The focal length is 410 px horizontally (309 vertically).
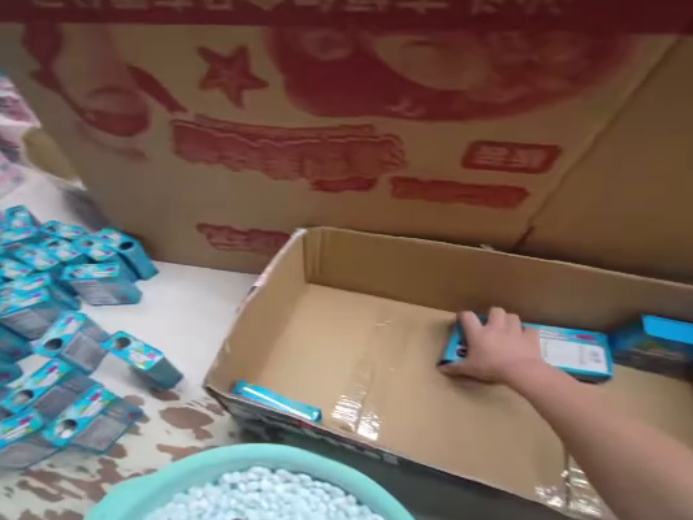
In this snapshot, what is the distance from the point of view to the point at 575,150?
1.279ft

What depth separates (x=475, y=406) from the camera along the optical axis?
531mm

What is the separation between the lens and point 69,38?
0.34 metres

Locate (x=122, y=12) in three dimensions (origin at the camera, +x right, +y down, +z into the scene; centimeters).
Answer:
(-17.5, -25.3, 31.1)

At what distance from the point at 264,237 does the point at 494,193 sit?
284 mm

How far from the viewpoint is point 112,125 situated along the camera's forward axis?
410 millimetres

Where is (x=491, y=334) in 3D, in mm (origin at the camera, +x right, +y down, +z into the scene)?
(163, 116, 503)

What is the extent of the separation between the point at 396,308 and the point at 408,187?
0.823ft

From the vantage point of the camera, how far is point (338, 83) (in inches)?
13.82

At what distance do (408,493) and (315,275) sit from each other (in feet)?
1.21

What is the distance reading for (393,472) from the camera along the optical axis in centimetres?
42.8

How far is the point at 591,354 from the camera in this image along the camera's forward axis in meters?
0.55

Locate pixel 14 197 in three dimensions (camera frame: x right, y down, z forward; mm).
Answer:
(-671, -170, 742)

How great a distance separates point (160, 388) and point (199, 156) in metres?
0.39

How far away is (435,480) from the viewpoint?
429 millimetres

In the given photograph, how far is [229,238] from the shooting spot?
57.7 centimetres
